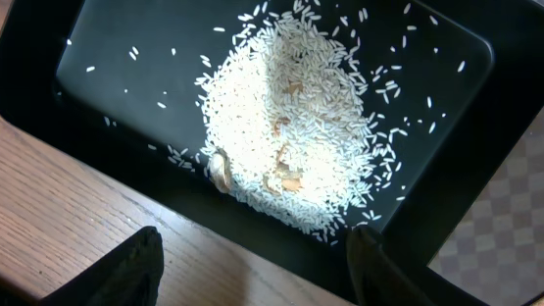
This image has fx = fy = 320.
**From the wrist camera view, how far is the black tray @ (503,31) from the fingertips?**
About 19.3 centimeters from the black tray @ (503,31).

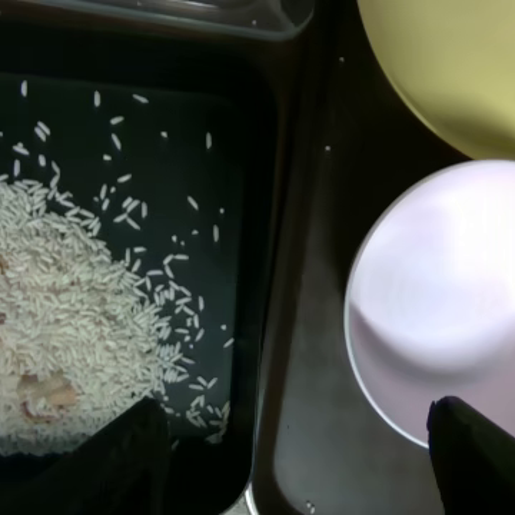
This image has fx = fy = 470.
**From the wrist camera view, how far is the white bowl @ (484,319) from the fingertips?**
About 16.7 centimeters from the white bowl @ (484,319).

